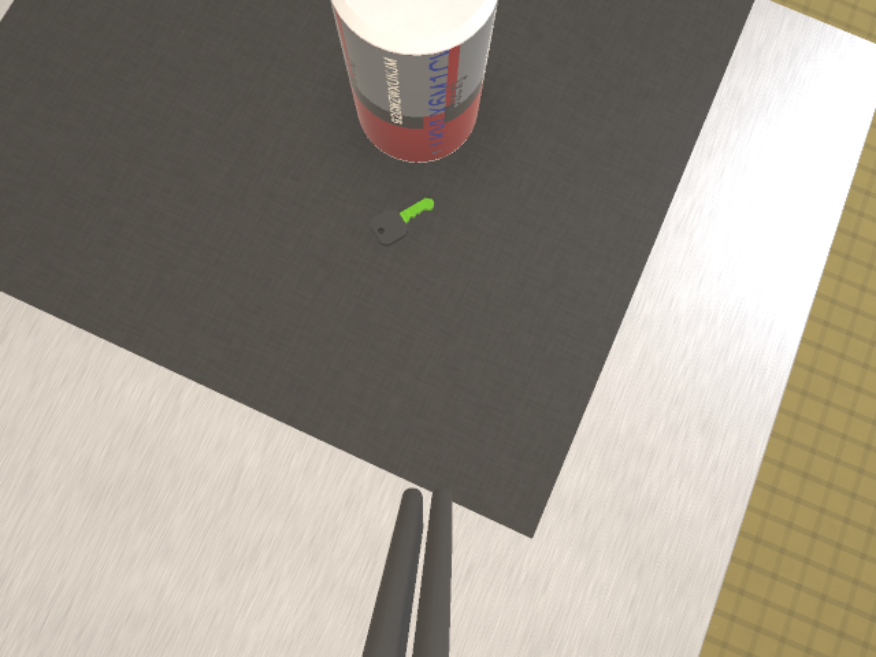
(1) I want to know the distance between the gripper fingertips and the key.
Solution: 19.9 cm
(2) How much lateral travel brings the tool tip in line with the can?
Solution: 1.0 cm left
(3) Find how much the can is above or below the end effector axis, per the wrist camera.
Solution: 15.6 cm up
